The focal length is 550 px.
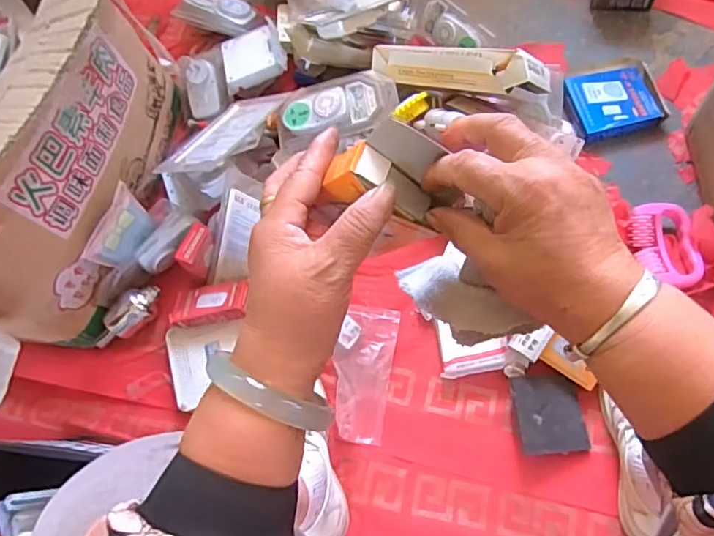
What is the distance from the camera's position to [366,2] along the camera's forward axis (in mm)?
847

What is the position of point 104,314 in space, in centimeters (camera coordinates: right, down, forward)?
(-36.3, 6.4, 86.7)

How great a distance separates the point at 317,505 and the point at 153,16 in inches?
37.60

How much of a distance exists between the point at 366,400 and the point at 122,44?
61.6cm

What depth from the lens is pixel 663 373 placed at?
24.8cm

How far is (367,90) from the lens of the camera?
33.44 inches

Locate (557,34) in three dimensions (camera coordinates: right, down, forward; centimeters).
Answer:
(38.0, -44.0, 97.6)

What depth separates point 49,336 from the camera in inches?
32.56

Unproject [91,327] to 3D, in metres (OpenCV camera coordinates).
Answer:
(-0.381, 0.083, 0.868)

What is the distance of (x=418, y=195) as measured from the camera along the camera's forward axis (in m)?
0.320

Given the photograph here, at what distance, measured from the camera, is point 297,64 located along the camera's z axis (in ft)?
3.087

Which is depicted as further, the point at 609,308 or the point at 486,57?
the point at 486,57

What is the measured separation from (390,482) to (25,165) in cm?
59.6

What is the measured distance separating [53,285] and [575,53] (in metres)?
0.913

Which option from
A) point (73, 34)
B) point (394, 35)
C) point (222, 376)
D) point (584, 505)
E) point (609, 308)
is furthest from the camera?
point (394, 35)

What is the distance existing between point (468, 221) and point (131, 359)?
73.6cm

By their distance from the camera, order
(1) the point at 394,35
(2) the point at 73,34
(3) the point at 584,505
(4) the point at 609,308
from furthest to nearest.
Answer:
(1) the point at 394,35, (3) the point at 584,505, (2) the point at 73,34, (4) the point at 609,308

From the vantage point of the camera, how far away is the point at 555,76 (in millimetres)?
874

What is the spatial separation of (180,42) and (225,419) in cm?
100.7

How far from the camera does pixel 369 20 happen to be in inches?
34.60

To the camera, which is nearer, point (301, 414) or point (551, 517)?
point (301, 414)

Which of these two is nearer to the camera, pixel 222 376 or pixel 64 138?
pixel 222 376

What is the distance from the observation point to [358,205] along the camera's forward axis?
0.293 metres
